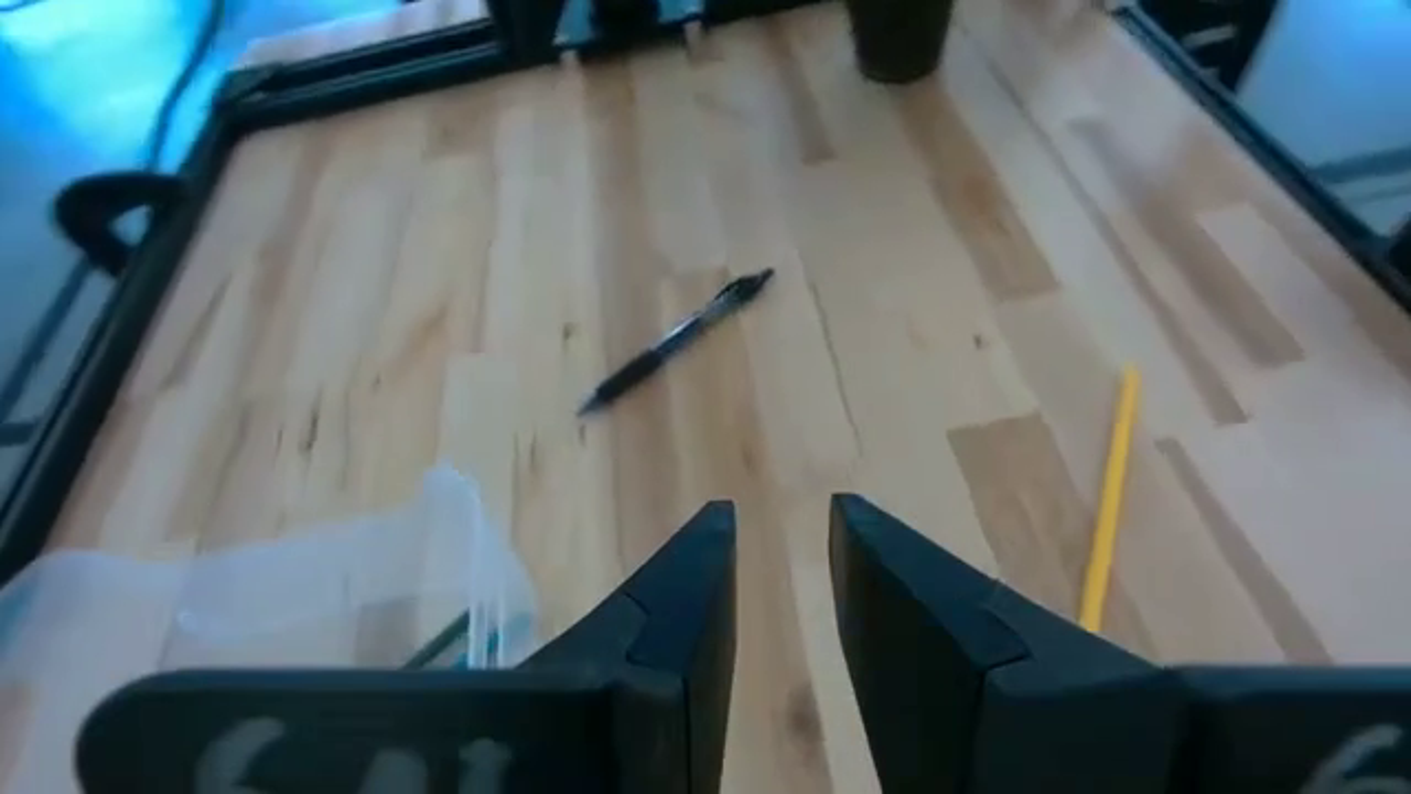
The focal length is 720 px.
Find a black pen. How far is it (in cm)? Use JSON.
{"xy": [737, 294], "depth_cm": 42.0}
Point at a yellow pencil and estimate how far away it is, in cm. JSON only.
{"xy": [1114, 477], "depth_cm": 31.8}
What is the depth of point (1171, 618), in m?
0.28
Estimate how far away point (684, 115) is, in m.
0.55
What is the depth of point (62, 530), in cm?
39.8
